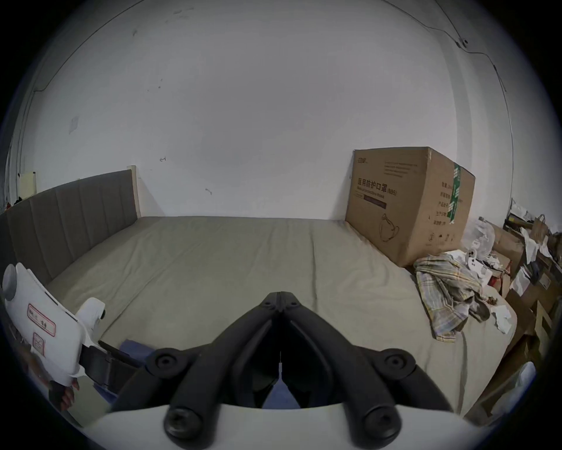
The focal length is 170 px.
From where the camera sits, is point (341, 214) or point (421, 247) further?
point (341, 214)

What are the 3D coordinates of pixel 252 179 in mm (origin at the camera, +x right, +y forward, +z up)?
(-175, 979, 280)

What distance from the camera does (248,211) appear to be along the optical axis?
3.429 feet

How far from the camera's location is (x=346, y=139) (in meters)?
0.940

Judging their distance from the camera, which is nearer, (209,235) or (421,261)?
(421,261)

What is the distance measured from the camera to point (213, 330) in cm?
29.5

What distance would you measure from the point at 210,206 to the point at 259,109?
26.77 inches

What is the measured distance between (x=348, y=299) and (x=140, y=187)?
136.6 centimetres

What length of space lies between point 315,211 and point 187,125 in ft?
3.312

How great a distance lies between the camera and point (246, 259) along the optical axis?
1.900ft

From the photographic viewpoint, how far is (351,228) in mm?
957

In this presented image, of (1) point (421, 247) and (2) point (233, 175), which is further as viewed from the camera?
(2) point (233, 175)

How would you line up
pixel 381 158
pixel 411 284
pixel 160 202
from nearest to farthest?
pixel 411 284
pixel 381 158
pixel 160 202

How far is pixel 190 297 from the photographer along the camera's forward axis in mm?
372

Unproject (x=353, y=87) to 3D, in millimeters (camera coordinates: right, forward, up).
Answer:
(484, 794, 920)

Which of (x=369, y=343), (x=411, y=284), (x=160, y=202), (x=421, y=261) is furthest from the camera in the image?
(x=160, y=202)

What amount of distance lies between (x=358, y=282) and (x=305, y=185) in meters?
0.705

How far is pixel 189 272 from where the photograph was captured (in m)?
0.470

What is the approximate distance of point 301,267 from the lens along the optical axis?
55.3 cm

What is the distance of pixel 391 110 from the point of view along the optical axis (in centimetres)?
85.1

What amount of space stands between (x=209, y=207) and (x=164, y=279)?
2.180 feet

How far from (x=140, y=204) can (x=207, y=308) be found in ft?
3.531

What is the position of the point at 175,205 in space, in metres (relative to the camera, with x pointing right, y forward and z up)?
(-0.712, 0.974, 0.131)
